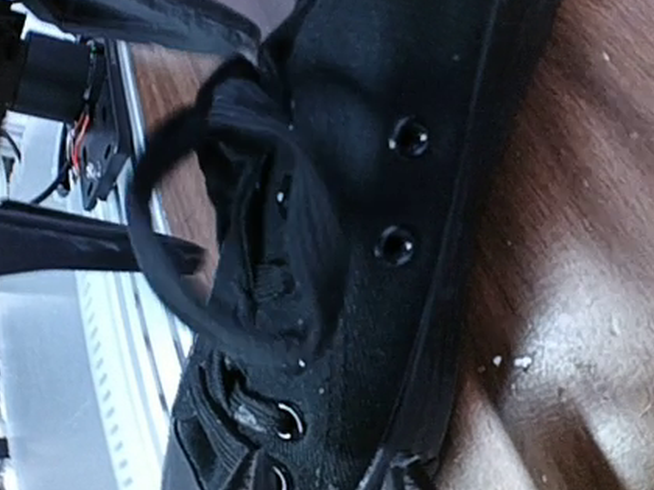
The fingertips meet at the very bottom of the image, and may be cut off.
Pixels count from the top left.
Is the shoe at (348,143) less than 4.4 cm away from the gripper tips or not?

nope

